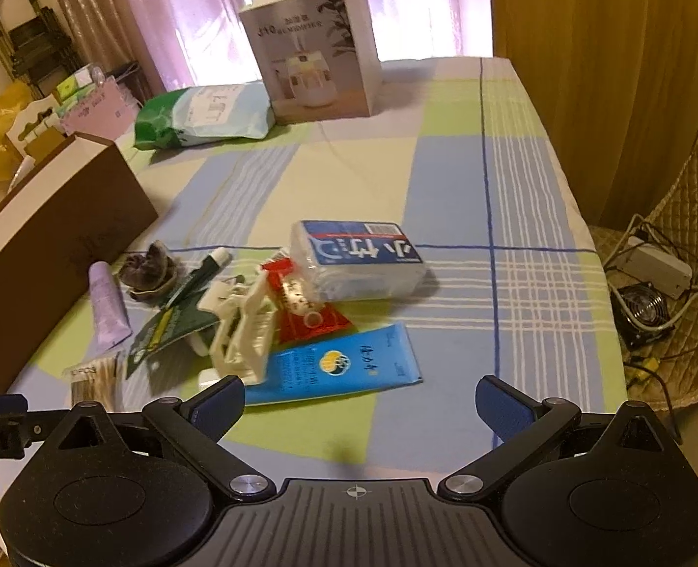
Prompt: whether the surface at (151, 358) is farther from the viewer than the surface at (327, 477)
Yes or no?
Response: yes

Prompt: Which is closest to the camera between the surface at (408, 474) and the surface at (295, 81)? Reply in plain English.
Response: Looks like the surface at (408, 474).

Prompt: If you stretched a string from the surface at (510, 316) straight to the surface at (514, 286), how long would it be? Reply in plain English.
Response: My estimate is 2.7 cm.

Prompt: Kindly provide the distance between the surface at (589, 269) and the surface at (295, 81). Reply in plain English.
Response: Looks like 40.1 cm.

Prompt: Compute the norm of the vector from the surface at (408, 474) to the surface at (327, 477). Reply in plain English.
Response: Just about 4.8 cm.

Prompt: Check whether the distance from the camera to the surface at (510, 316) exceeds 10 cm. Yes or no?
Response: yes

Prompt: How far into the scene is the surface at (589, 269), counting from the camera? Reply in plain English.
Response: It's roughly 24.7 cm from the lens.

